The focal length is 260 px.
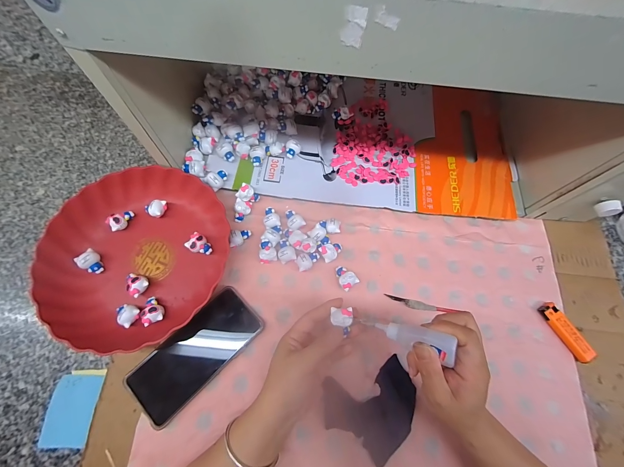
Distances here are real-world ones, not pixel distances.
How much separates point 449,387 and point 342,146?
36.7 cm

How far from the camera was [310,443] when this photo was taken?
1.027ft

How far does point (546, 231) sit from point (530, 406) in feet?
0.87

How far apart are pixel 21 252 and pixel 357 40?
52.2 cm

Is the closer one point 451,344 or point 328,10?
point 328,10

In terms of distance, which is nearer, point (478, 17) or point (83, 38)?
point (478, 17)

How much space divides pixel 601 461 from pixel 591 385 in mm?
84

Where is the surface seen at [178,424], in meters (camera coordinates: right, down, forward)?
(-0.157, 0.226, 0.313)

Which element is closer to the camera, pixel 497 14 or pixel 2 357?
pixel 497 14

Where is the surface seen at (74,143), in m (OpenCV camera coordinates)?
(-0.402, -0.153, 0.447)

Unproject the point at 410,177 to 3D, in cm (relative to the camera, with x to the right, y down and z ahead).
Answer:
(16.4, -9.3, 44.0)

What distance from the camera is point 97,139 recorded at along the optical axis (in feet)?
1.48

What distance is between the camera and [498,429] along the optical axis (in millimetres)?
253

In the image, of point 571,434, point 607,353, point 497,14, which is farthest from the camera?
point 607,353

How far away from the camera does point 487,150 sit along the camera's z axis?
1.535 ft

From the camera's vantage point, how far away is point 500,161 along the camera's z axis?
0.46 m

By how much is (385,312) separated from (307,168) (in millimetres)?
254

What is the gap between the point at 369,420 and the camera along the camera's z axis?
0.32m

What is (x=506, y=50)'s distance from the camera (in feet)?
0.66

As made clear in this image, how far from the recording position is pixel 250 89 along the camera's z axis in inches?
18.40

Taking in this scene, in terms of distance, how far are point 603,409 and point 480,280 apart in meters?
0.20

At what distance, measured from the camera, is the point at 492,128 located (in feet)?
1.56

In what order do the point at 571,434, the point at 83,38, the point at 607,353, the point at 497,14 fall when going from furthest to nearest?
the point at 607,353, the point at 571,434, the point at 83,38, the point at 497,14
